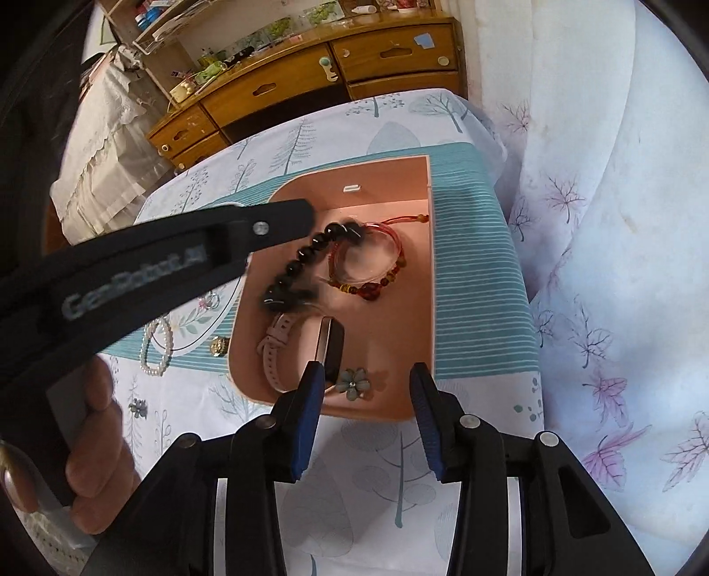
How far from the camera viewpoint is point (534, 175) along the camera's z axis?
1.052ft

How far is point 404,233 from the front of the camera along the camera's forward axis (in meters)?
0.21

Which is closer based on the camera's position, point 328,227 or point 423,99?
point 328,227

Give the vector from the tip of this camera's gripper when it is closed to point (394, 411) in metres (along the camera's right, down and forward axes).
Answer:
(0.017, 0.031, 0.033)

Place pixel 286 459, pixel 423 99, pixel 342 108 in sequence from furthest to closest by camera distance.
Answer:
pixel 342 108
pixel 423 99
pixel 286 459

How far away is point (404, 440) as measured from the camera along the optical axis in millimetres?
156

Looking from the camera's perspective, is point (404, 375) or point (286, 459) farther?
point (404, 375)

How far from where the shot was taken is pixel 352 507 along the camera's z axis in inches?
5.74

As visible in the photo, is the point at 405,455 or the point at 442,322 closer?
the point at 405,455

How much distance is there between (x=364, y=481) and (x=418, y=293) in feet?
0.44

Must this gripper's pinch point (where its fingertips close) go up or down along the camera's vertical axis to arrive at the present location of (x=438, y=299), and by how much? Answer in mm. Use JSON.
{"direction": "up", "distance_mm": 41}

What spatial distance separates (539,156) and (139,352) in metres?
0.61

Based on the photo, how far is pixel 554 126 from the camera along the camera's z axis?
22.9 centimetres

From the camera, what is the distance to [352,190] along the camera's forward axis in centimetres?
21.1

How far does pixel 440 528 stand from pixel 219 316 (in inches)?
10.14

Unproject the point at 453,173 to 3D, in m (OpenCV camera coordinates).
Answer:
(0.082, -0.123, 0.225)

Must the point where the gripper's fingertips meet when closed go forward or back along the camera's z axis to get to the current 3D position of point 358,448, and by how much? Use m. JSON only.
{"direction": "forward", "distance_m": 0.033}

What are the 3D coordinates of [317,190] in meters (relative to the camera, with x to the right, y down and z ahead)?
(-0.043, -0.099, 0.218)

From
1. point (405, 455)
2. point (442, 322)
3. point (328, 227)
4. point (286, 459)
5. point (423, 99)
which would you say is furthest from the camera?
point (423, 99)

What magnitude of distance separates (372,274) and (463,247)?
74 mm

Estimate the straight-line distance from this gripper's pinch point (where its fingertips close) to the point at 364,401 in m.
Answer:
0.05

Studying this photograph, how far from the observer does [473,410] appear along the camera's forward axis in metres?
0.15

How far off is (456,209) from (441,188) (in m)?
0.03

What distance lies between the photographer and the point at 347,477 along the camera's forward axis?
0.509 ft

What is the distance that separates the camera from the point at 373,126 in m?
0.29

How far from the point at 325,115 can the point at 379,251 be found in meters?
0.28

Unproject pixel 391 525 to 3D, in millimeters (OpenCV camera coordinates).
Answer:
(16, 144, 135)
